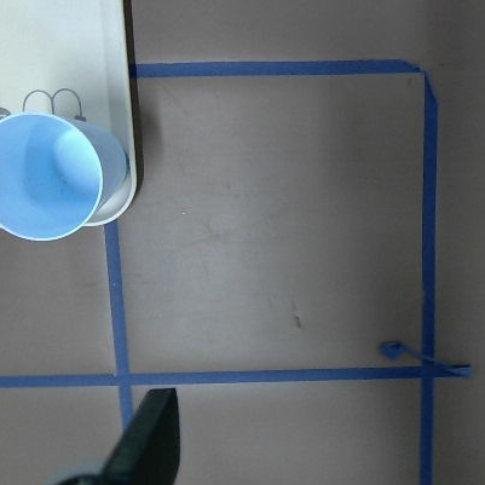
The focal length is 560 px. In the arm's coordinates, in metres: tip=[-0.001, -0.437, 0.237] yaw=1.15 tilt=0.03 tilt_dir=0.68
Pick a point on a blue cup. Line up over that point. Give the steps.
Blue cup: at (46, 169)
Where the gripper would land: (320, 228)
Offset right in the image: about -0.194 m
Offset up in the image: about 0.050 m
Image right, in the arm's axes = (cos(yaw), sin(yaw)) = (cos(1.15), sin(1.15)) = (0.408, 0.913)
Image up, in the arm's axes = (-sin(yaw), cos(yaw)) = (-0.913, 0.408)
Move = offset right * image right + offset up * image up = -0.194 * (0.408, 0.913) + 0.050 * (-0.913, 0.408) = (-0.125, -0.157) m
Goal = tip + move = (-0.001, -0.437) + (-0.125, -0.157) = (-0.126, -0.594) m
Distance to move = sqrt((-0.125)^2 + (-0.157)^2) = 0.201 m
Lined up already (within 0.02 m)? 0.201 >= 0.02, so no
